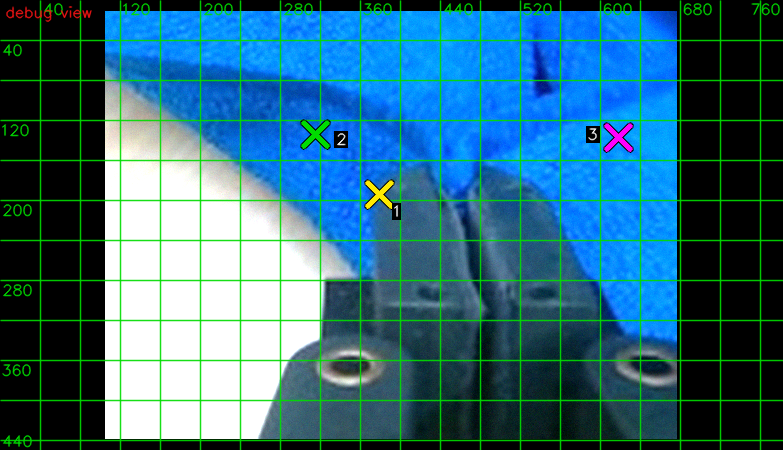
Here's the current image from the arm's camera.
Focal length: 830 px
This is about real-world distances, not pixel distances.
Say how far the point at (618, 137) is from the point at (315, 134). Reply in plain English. Roughly 0.047 m.
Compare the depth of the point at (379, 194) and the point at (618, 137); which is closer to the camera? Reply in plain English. The point at (379, 194) is the nearer one.
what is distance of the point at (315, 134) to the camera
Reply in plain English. Around 0.133 m.
